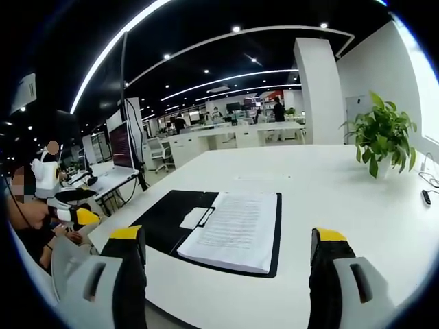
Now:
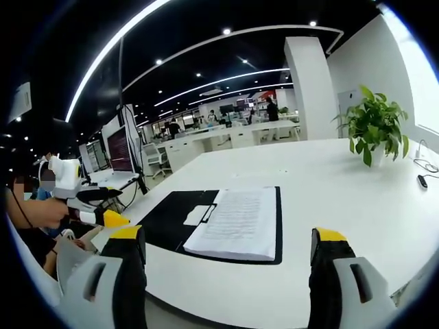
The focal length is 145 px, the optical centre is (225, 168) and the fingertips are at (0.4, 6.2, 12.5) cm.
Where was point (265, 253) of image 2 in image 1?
[260, 265]
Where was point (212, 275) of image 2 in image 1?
[206, 283]
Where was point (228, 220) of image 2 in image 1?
[225, 226]
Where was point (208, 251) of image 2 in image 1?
[203, 258]
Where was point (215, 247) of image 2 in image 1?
[210, 255]
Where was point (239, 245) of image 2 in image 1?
[234, 254]
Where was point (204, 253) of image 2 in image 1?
[198, 259]
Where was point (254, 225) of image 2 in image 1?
[252, 234]
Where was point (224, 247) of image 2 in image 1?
[219, 256]
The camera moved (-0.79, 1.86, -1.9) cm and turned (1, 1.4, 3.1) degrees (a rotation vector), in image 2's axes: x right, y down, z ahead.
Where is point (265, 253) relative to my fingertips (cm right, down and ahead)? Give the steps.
Match in image 1: (260, 265)
Lens distortion: too large to triangulate
Depth by eye ≈ 24.8 cm
Right of the camera ≈ 8.1 cm
Down from the camera ≈ 17.2 cm
From the fingertips = (right, down, depth) - fingertips = (8.1, 17.2, 24.8) - (0.4, 6.2, 12.5) = (7.7, 11.0, 12.3) cm
Between the fingers? no
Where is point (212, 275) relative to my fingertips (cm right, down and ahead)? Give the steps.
Match in image 1: (206, 283)
Lens distortion: too large to triangulate
Depth by eye ≈ 23.5 cm
Right of the camera ≈ -2.6 cm
Down from the camera ≈ 21.7 cm
From the fingertips = (right, down, depth) - fingertips = (-2.6, 21.7, 23.5) - (0.4, 6.2, 12.5) = (-3.0, 15.5, 11.0) cm
Between the fingers? no
